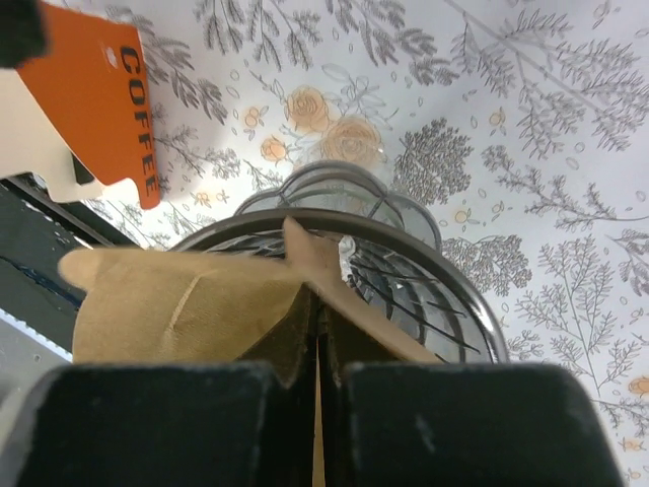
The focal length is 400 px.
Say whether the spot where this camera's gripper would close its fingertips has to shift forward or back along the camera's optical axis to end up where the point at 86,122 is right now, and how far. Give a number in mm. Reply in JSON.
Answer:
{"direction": "forward", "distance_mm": 60}

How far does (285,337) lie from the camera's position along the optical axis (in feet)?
0.305

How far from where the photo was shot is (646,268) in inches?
11.78

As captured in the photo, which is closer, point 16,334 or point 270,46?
point 270,46

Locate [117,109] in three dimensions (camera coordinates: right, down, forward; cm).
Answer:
(-12.5, -8.3, 24.0)

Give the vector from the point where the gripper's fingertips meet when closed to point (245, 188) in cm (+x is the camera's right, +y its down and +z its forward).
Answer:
(-5.7, -6.1, 15.8)

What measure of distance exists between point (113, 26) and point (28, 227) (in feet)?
0.639

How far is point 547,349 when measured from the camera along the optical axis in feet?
1.093

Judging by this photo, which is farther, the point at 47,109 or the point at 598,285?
the point at 598,285

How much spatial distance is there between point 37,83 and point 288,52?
152 mm

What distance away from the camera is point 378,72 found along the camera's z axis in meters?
0.268

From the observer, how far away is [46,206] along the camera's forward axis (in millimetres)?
333

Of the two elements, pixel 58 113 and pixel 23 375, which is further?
pixel 23 375

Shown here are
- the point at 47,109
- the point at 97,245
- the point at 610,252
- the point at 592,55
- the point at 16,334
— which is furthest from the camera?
the point at 16,334

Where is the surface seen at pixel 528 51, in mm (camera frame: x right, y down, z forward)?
(133, -125, 254)

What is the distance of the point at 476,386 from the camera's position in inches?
1.29

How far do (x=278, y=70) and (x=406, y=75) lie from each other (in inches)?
3.45

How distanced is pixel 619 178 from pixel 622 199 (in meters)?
0.016

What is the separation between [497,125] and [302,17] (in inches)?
5.92

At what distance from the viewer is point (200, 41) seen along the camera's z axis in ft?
0.893

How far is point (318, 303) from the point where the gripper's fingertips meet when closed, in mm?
28

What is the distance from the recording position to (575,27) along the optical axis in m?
0.247

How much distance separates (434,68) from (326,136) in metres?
0.086

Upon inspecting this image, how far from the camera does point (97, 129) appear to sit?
0.715 feet

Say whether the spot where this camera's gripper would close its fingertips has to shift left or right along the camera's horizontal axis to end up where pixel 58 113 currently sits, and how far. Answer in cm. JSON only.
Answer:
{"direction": "left", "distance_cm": 12.5}

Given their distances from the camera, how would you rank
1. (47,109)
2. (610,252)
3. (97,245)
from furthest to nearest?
(97,245), (610,252), (47,109)

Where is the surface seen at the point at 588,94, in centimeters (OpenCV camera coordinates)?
(17.6, -9.9, 26.0)
